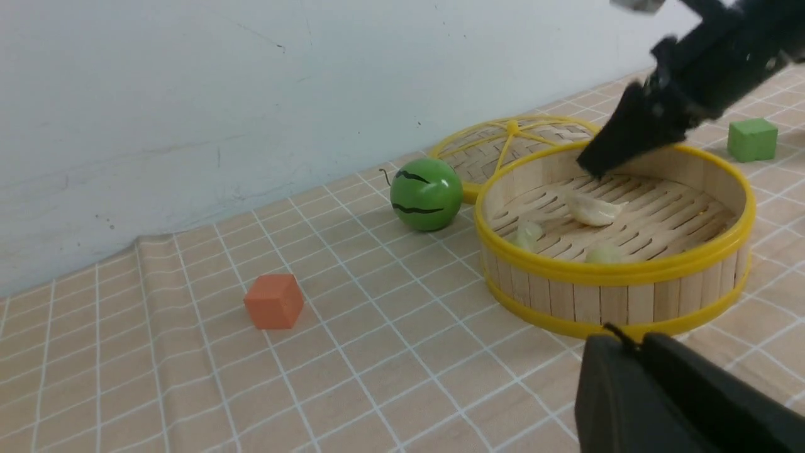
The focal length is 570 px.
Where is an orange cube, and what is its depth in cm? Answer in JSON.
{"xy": [275, 299], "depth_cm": 48.7}
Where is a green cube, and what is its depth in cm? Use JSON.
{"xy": [753, 133], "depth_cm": 58.6}
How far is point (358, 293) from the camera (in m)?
0.532
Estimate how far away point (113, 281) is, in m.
0.636
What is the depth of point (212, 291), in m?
0.581
